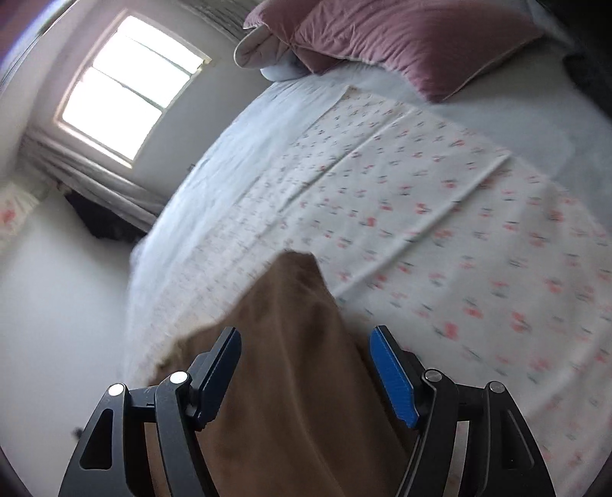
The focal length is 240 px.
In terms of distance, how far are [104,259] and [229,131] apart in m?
1.78

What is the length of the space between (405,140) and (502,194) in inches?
6.52

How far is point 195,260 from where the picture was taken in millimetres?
595

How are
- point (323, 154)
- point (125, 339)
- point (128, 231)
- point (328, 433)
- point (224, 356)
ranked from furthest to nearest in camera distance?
1. point (128, 231)
2. point (125, 339)
3. point (323, 154)
4. point (328, 433)
5. point (224, 356)

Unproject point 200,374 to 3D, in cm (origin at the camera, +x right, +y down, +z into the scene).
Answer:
(-3.8, 3.9, 7.4)

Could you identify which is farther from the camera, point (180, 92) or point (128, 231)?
point (128, 231)

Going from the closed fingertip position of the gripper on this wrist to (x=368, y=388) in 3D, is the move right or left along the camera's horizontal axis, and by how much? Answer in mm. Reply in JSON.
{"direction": "right", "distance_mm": 44}

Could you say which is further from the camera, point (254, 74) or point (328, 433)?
point (254, 74)

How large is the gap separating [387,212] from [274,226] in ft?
0.67

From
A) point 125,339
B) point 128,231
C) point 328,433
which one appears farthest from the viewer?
point 128,231

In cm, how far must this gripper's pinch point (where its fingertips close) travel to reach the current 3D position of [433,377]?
7.5

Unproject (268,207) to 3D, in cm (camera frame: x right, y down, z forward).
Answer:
(-7.1, -11.6, 44.4)

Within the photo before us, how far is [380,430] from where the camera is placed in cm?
12.8

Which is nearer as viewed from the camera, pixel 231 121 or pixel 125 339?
pixel 125 339

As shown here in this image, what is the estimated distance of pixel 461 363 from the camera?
0.15 metres

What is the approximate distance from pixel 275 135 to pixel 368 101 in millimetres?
307

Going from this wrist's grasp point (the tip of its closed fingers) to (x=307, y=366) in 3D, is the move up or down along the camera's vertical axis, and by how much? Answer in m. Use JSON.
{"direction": "down", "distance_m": 0.040}

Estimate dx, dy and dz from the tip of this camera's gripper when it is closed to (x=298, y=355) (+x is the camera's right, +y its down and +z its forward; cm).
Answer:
(-0.6, 3.3, 5.0)

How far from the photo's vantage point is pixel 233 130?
991 mm

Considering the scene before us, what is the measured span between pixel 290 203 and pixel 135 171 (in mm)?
2365

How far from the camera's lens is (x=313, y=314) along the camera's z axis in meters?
0.20

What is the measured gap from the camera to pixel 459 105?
0.773ft

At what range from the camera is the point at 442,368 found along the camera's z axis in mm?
162

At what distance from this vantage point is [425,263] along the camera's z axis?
20.9 centimetres

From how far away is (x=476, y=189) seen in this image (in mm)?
193

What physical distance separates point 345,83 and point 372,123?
27.5 cm

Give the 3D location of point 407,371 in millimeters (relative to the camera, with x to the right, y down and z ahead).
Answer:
(38, 38, 75)
